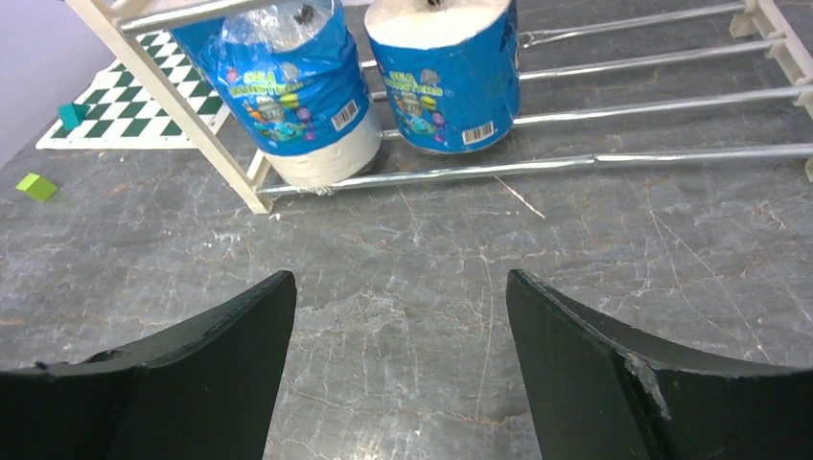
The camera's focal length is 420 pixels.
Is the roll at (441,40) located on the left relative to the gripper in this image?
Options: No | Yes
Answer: No
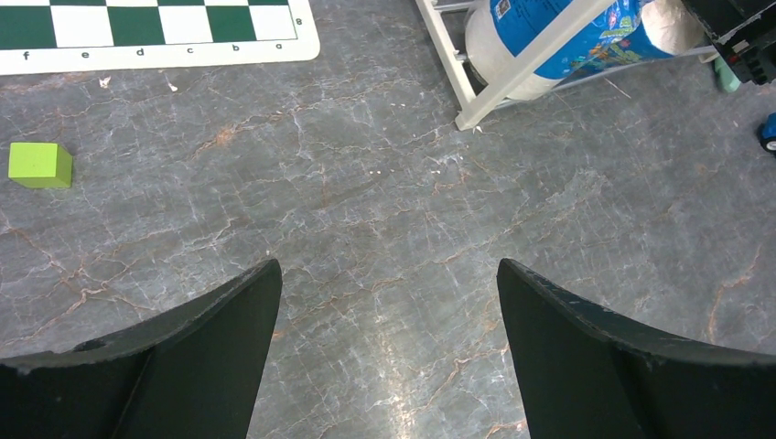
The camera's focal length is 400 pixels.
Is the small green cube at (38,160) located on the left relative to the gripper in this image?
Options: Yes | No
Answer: Yes
